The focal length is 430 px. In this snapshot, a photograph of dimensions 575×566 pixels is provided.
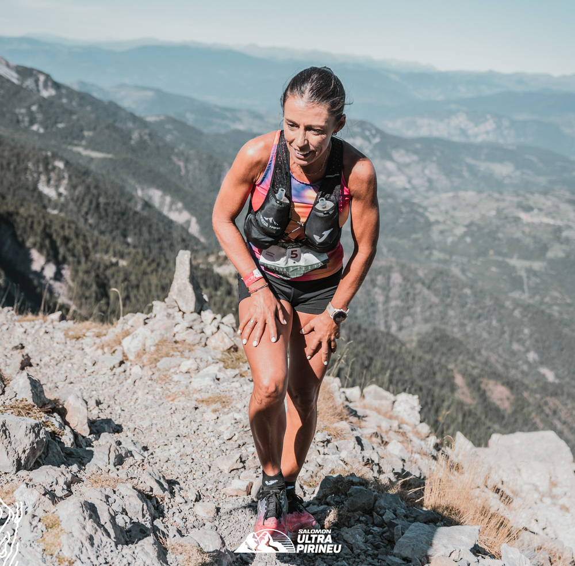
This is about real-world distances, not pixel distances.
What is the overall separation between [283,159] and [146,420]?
3961 millimetres

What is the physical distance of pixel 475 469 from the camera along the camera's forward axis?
520 centimetres

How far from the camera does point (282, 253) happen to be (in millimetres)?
3303

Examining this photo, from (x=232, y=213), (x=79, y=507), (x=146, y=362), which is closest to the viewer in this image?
(x=79, y=507)

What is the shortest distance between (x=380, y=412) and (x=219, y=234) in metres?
5.95

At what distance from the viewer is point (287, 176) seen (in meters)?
3.03

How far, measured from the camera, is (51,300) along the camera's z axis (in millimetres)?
51031

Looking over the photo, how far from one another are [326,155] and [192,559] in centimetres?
283

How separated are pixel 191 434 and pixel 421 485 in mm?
2926

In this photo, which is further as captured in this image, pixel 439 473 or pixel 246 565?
pixel 439 473

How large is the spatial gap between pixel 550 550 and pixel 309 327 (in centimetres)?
386

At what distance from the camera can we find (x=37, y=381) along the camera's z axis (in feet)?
15.8

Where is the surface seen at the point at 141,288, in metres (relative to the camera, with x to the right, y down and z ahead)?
(-17.21, 0.68, 51.19)

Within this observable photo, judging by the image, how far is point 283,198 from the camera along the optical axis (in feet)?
9.89

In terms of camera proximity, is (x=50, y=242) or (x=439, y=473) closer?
(x=439, y=473)

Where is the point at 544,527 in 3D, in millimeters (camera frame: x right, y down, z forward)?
(3684, 3490, 6207)

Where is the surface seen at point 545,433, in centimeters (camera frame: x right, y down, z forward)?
(607, 354, 1019)

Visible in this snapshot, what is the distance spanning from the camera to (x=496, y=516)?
455cm

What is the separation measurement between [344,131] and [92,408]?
4563 mm

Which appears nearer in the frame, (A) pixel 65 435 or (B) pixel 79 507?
(B) pixel 79 507

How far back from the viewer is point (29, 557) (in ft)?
7.76

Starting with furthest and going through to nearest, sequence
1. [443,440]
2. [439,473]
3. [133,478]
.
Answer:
[443,440], [439,473], [133,478]

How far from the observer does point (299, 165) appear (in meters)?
2.98
